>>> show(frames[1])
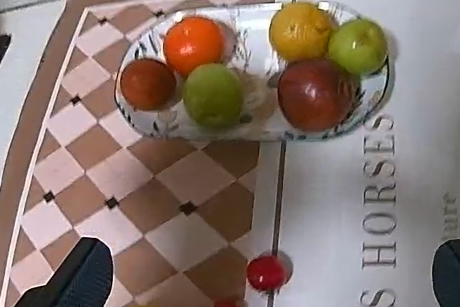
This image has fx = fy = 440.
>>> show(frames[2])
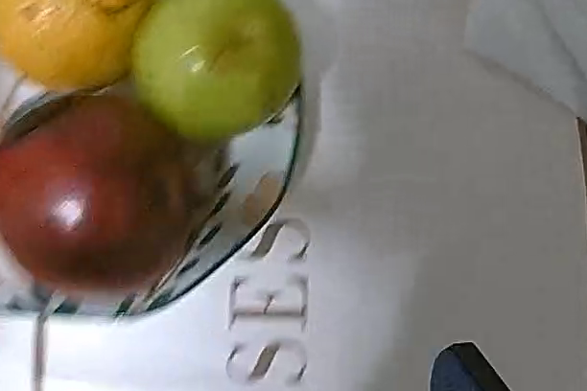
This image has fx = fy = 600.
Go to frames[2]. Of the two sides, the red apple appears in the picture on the left.
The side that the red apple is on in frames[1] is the right.
